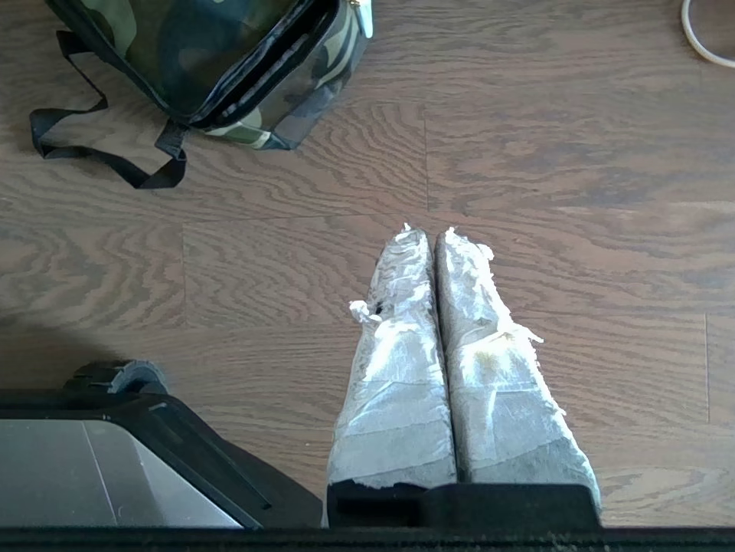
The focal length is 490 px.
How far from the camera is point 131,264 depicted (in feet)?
2.046

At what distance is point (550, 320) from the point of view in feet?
1.867

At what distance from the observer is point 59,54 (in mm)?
634

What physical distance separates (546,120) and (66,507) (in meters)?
0.592

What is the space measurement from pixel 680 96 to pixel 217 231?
56.9 cm

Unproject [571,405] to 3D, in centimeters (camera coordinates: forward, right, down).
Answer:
(56.5, 23.9, 15.2)

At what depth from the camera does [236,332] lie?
2.001ft

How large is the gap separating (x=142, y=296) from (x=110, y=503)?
0.308m

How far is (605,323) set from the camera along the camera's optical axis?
561 mm

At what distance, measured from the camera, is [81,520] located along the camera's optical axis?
369 millimetres

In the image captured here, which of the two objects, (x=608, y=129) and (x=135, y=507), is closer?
(x=135, y=507)

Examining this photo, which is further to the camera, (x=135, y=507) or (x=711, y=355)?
(x=711, y=355)

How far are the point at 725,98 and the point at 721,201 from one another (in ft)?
0.390

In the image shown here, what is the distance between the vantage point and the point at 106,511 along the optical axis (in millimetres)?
364

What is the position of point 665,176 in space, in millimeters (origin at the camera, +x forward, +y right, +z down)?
(555, 346, -115)

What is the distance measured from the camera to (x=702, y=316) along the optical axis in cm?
54.9

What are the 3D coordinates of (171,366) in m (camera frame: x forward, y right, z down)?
(0.618, -0.240, 0.112)

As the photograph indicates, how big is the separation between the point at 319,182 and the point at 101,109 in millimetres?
290

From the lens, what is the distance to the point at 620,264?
56.0 centimetres

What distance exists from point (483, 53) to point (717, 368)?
1.499 feet
